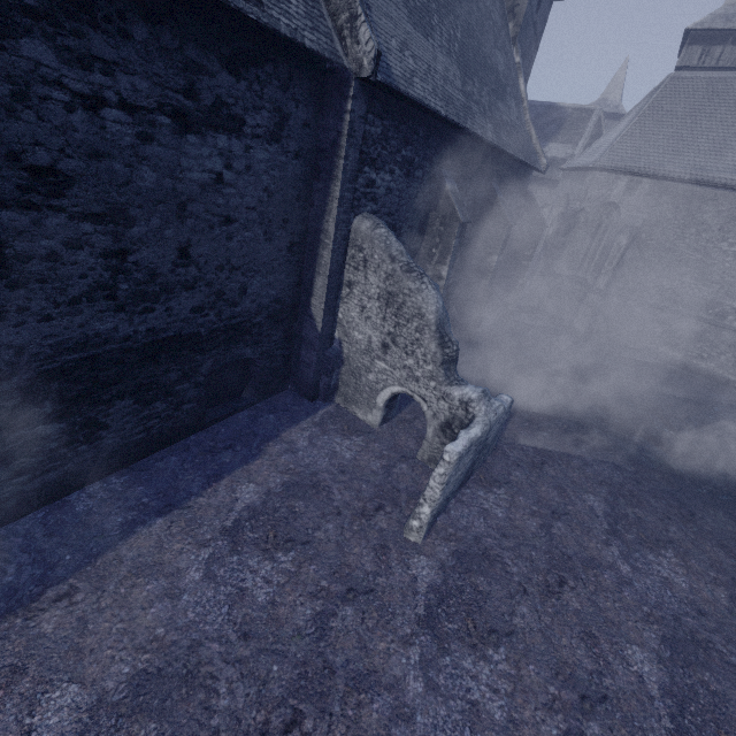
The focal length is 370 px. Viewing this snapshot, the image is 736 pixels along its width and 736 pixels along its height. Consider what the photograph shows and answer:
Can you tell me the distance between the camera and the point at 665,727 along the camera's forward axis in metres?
4.73

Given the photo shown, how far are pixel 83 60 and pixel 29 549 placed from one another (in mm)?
6304

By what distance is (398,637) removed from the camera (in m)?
5.08

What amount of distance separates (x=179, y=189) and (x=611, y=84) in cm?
5063

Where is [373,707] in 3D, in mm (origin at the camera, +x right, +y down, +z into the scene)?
(61, 4029, 4363)

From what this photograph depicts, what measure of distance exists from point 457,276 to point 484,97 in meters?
5.70

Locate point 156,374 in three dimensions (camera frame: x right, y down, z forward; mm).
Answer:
(-3698, 111, 6449)

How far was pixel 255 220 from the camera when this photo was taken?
6789 mm

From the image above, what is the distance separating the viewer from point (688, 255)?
16484mm

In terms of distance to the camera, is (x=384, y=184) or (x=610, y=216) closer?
(x=384, y=184)

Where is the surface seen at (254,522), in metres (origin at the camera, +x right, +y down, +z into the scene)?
(-1.92, 2.62, 6.23)

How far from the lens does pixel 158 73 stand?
15.4 ft

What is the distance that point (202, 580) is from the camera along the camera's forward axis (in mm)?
5270

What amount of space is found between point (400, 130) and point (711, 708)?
11.0 meters

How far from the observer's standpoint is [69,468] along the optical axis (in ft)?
19.2

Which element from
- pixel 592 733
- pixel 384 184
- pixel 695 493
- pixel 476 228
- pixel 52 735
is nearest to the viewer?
pixel 52 735

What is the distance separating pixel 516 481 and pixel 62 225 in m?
9.20

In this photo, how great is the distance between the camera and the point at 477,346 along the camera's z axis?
15328 millimetres

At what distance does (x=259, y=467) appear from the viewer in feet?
24.0

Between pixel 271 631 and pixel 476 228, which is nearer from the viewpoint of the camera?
pixel 271 631

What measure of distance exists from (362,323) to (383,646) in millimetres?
5974

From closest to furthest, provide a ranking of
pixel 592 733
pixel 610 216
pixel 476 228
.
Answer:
pixel 592 733 → pixel 476 228 → pixel 610 216
